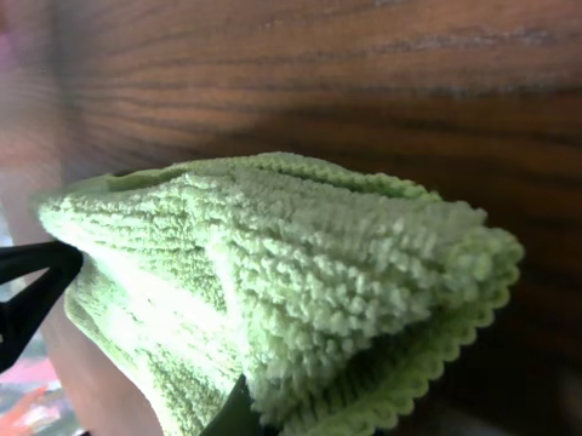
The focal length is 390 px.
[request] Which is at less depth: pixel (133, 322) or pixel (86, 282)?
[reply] Pixel (133, 322).
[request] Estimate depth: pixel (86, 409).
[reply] Approximately 0.548 m.
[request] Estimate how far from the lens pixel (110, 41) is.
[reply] Approximately 0.139 m.
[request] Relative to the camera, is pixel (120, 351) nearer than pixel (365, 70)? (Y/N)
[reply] N.
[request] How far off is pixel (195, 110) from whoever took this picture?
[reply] Approximately 0.108 m.
